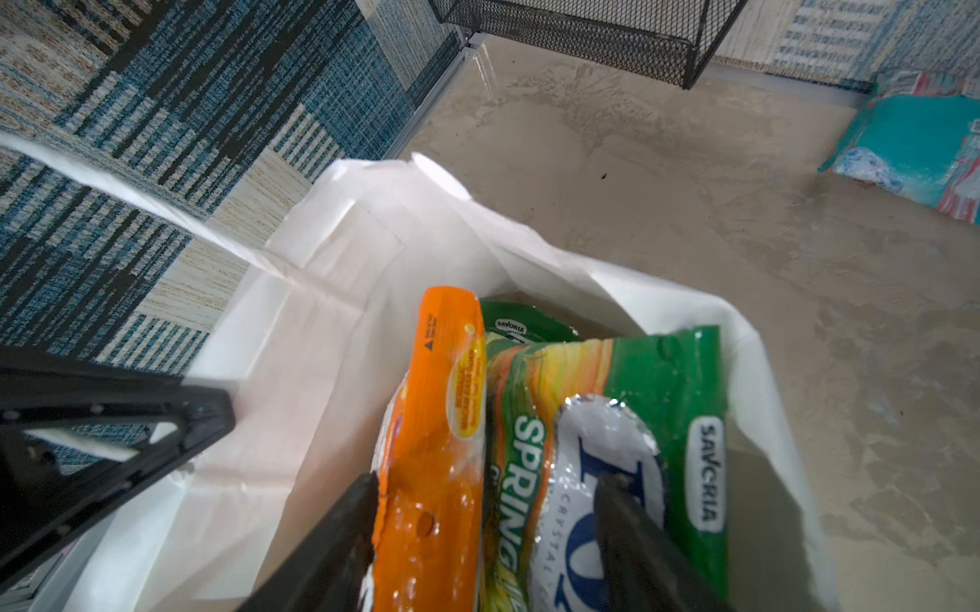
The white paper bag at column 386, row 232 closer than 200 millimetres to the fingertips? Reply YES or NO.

YES

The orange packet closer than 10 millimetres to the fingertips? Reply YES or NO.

NO

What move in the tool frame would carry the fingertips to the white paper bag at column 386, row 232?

left: 45 millimetres; up: 46 millimetres; forward: 86 millimetres

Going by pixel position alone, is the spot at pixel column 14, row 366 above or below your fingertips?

above

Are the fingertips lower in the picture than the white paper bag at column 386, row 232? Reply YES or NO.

YES

